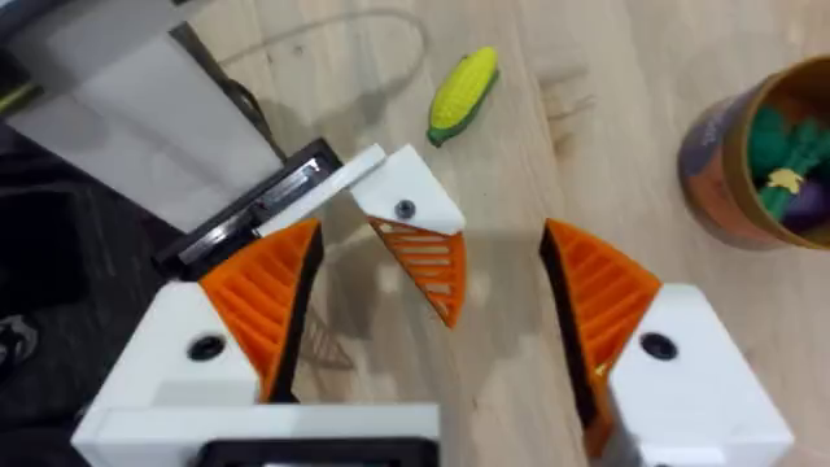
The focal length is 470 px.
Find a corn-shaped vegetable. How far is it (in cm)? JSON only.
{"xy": [463, 90], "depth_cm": 38.9}
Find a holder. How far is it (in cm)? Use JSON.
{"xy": [729, 175], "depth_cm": 34.4}
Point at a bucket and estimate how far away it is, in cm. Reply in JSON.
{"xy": [765, 155], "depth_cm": 36.9}
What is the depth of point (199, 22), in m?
0.415
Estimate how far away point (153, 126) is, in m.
0.175
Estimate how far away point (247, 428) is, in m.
0.092
